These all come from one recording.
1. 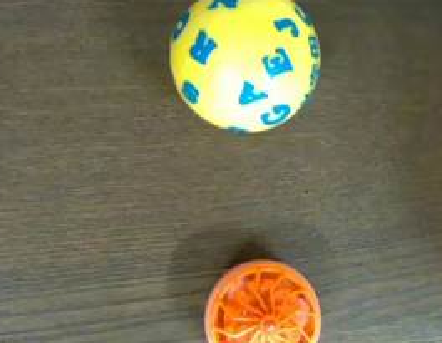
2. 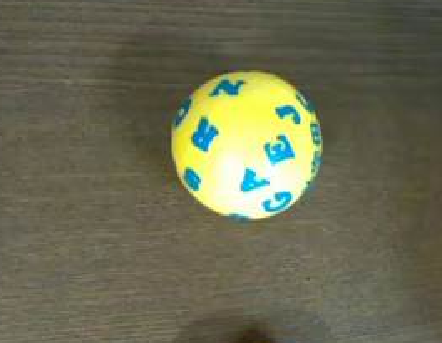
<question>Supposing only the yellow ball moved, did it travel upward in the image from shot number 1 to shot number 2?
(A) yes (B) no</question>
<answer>(B) no</answer>
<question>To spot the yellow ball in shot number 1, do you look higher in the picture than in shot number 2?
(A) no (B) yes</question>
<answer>(B) yes</answer>
